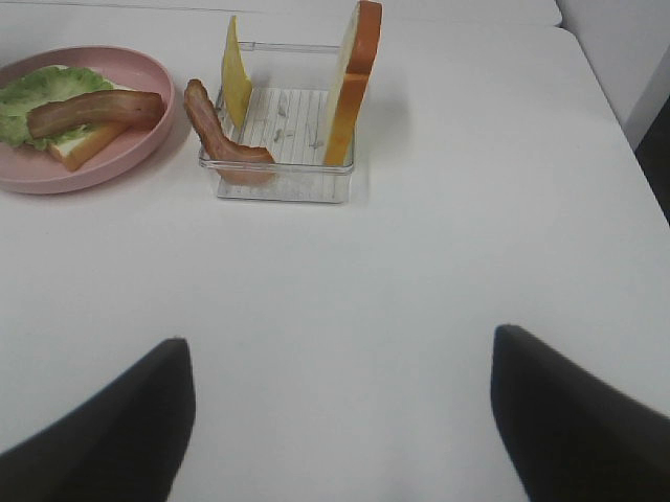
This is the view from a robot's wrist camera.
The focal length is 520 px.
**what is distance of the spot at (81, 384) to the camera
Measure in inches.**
Looks like 14.3 in.

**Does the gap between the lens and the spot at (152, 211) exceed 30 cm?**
yes

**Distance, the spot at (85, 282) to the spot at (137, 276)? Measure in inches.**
It comes to 1.6 in.

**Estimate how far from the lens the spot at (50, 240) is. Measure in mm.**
I'd say 445 mm.

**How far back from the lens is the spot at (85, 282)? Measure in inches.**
The camera is 16.4 in from the spot at (85, 282).

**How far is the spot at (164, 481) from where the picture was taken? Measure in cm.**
Looks like 10.1 cm.

